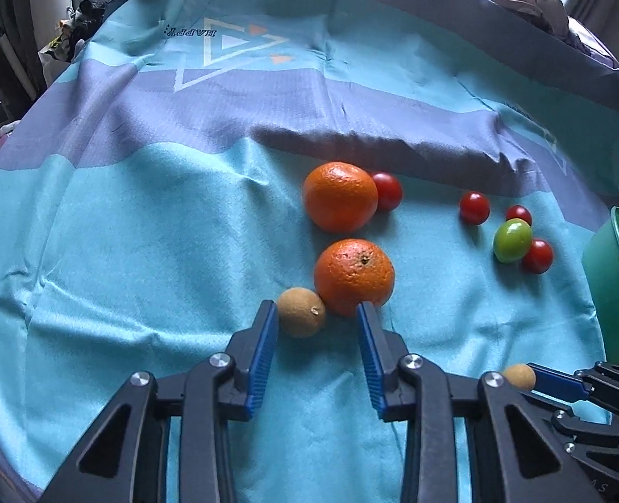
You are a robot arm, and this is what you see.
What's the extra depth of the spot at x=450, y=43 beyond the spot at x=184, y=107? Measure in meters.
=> 0.137m
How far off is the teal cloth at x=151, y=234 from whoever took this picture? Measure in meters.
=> 0.142m
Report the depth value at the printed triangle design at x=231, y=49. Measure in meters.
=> 0.275m
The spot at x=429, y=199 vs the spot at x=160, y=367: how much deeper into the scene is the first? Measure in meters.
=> 0.092m
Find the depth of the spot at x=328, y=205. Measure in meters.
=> 0.151m
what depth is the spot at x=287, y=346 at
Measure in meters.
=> 0.134m
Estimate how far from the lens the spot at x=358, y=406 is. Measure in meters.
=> 0.124m
